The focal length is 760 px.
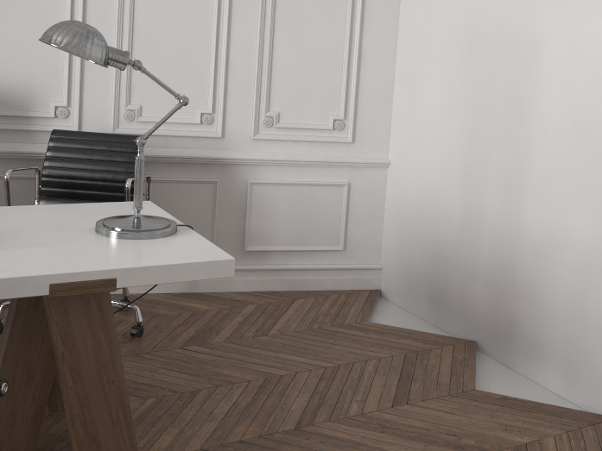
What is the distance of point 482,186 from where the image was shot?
380 cm

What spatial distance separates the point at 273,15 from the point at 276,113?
0.56m

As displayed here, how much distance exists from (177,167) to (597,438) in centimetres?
251

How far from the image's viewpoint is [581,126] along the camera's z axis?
3.20m

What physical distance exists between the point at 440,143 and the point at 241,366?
1.57 meters

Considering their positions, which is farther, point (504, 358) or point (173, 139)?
point (173, 139)

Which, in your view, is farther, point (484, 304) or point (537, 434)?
point (484, 304)

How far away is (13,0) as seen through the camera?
12.9ft

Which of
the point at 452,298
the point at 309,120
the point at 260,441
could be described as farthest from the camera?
the point at 309,120

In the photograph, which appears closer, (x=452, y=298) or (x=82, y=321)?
(x=82, y=321)

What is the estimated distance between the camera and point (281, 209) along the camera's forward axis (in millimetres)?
4459

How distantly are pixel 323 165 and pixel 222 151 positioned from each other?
1.94 ft

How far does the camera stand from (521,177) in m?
3.55

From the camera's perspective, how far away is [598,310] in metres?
3.20

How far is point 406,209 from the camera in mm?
4398

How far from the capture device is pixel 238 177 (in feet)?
14.3

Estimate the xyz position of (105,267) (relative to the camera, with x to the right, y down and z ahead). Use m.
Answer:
(-0.55, 0.12, 2.24)

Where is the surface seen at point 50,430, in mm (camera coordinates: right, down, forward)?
(-880, 716, 2889)

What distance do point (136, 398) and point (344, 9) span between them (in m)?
2.37

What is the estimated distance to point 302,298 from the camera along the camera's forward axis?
4.45 meters

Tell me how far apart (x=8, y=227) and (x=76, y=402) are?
25.7 inches

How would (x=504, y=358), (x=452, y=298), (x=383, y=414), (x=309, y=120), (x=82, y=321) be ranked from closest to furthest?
(x=82, y=321)
(x=383, y=414)
(x=504, y=358)
(x=452, y=298)
(x=309, y=120)

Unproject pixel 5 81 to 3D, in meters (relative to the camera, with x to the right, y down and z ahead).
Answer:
(-1.53, -0.75, 4.01)
